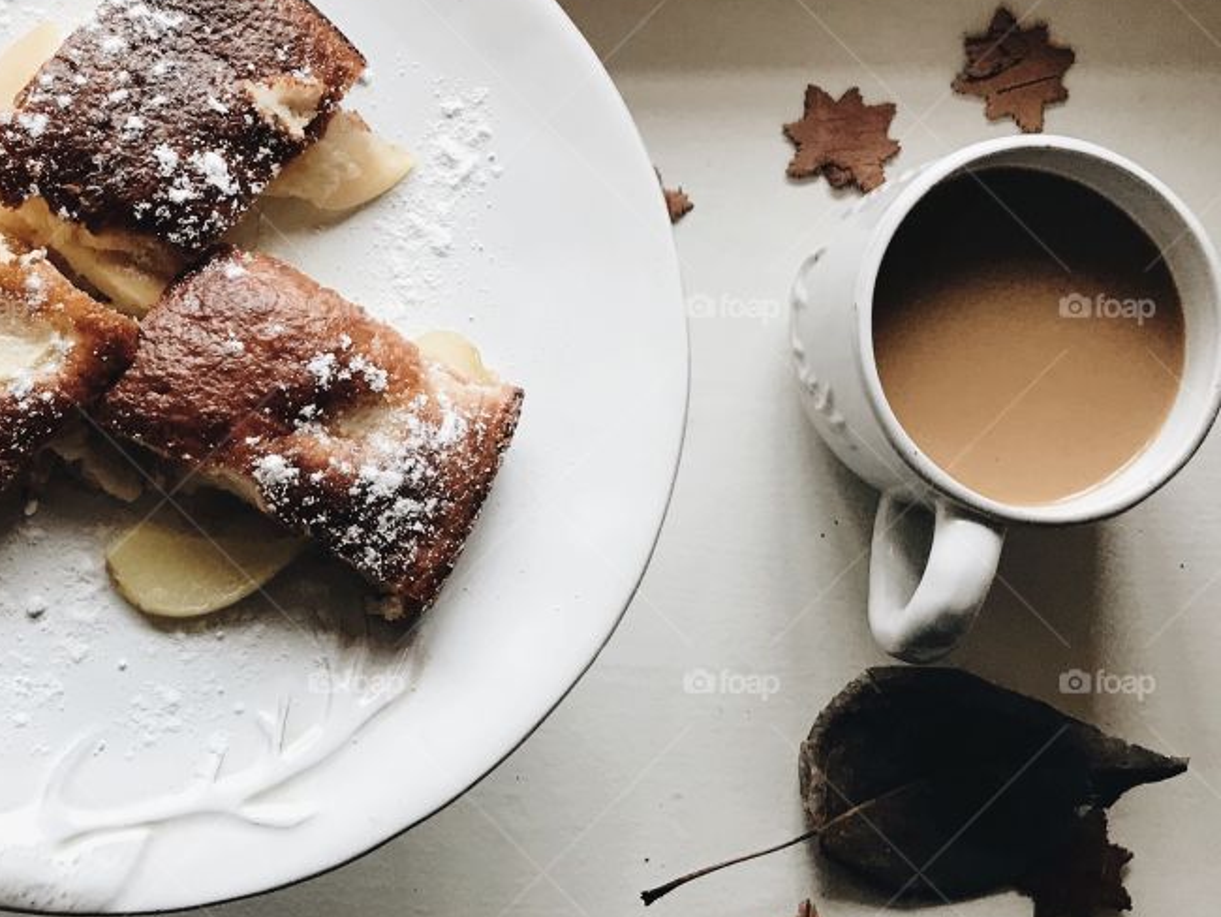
Guess how far the white round plate at column 29, row 621 is from the lens. Answer: 59 centimetres
Please verify whether the lens is less than 100 centimetres from the apple slice at column 200, row 557. Answer: yep
What is the distance between the camera and the spot at column 10, row 677? Answer: 59 centimetres
Please compute the straight-line distance between the spot at column 983, row 448 and the white round plate at column 29, row 621. Answer: 23 centimetres
How far is the spot at column 938, row 690 from me, looking through this camera? Answer: 66 centimetres
Tell me the distance from the camera to the spot at column 983, row 448. Answer: 62 centimetres
